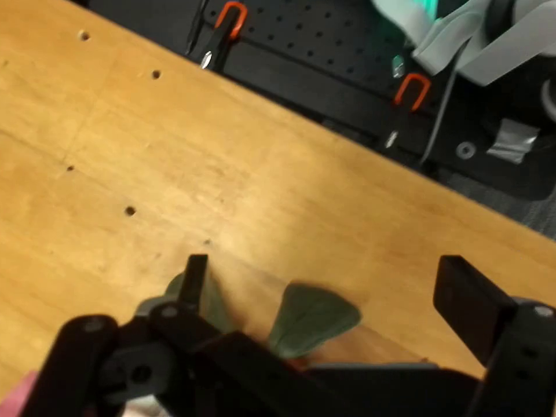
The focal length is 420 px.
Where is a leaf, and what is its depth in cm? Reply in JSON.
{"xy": [318, 314], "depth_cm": 36.6}
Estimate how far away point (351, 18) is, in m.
0.511
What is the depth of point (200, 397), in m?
0.096
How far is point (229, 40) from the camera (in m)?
0.522
